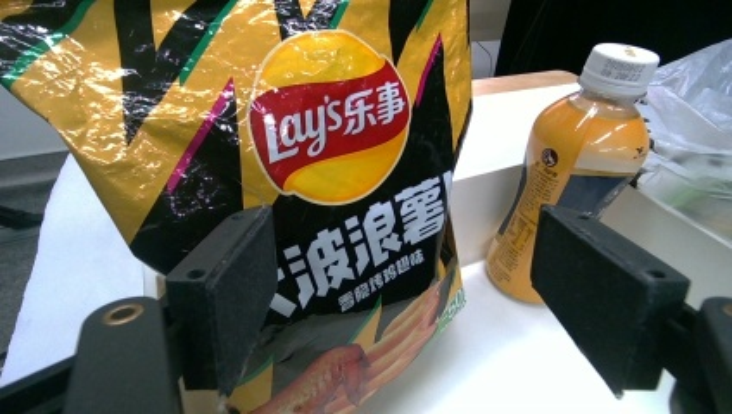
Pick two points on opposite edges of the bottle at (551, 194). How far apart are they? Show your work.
Actual span ≈ 16.5 cm
Edges: (491, 279), (653, 52)
Span in pixels = √((653 − 491)² + (279 − 52)²) = 279 px
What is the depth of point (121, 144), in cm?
9.4
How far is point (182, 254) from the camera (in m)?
0.105
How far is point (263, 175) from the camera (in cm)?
11.3
